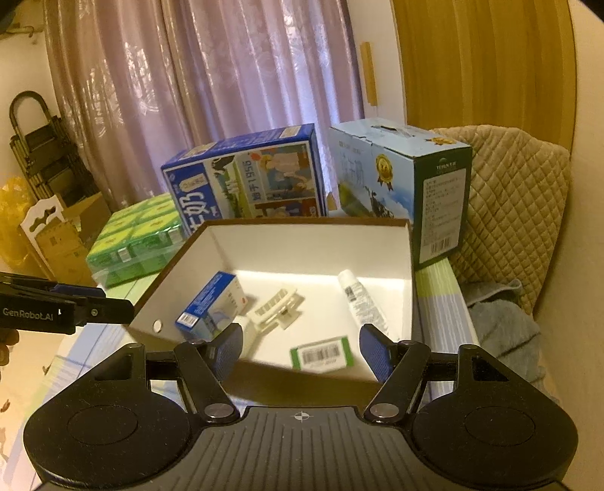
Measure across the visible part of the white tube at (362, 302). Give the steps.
Physical span ≈ 3.7 cm
Opposite edges: (350, 312), (371, 297)
Apparent span = √((371 - 350)² + (312 - 297)²) = 26 px
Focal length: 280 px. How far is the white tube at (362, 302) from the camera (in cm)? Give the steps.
Distance = focal length · physical span / apparent span = 280 · 3.7 / 26 = 39.8 cm
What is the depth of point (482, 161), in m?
0.47
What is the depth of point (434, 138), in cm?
38.5
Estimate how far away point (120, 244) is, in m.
0.52
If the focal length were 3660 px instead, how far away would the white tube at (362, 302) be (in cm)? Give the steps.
Distance = focal length · physical span / apparent span = 3660 · 3.7 / 26 = 520.8 cm
